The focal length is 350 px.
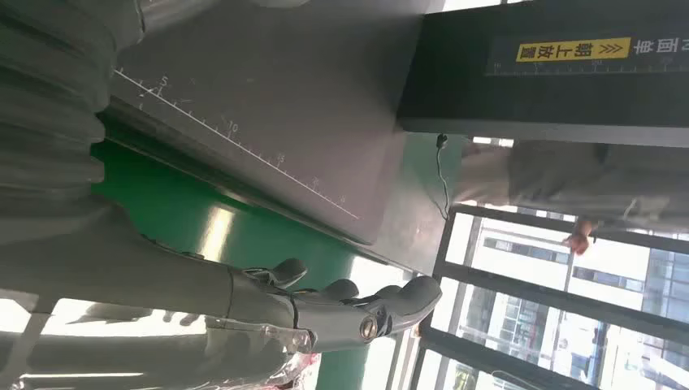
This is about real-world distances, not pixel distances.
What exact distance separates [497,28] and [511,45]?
26mm

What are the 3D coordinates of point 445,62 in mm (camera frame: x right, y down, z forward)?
(113, -152, 384)

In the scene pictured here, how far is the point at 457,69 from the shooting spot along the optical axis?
0.375m

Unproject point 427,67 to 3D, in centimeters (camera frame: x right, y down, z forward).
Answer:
(9.5, -14.8, 39.2)

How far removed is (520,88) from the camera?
1.111ft

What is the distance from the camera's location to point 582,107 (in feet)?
1.013

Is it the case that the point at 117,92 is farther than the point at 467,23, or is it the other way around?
the point at 467,23

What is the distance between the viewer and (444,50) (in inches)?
15.24

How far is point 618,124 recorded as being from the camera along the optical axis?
293mm

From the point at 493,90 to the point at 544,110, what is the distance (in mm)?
53

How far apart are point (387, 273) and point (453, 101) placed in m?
0.346

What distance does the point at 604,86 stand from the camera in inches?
12.00

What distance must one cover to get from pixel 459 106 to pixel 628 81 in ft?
0.461

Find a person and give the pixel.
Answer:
(569, 175)

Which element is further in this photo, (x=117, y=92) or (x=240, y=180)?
(x=240, y=180)

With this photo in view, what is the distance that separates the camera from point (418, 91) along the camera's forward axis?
1.280 ft

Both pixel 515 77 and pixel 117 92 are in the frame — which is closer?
pixel 117 92

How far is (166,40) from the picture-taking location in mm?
178
